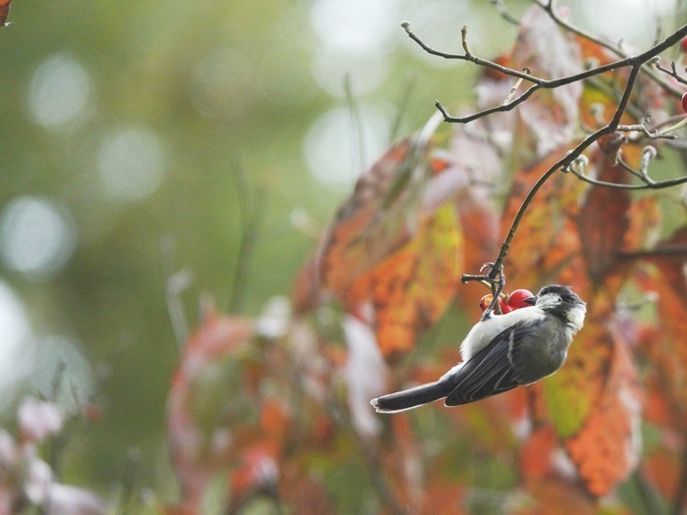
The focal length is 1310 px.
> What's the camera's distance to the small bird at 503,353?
0.678m
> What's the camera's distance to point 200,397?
0.950m
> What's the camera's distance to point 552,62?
0.784m
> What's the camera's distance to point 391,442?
0.991m
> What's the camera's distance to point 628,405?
0.849m
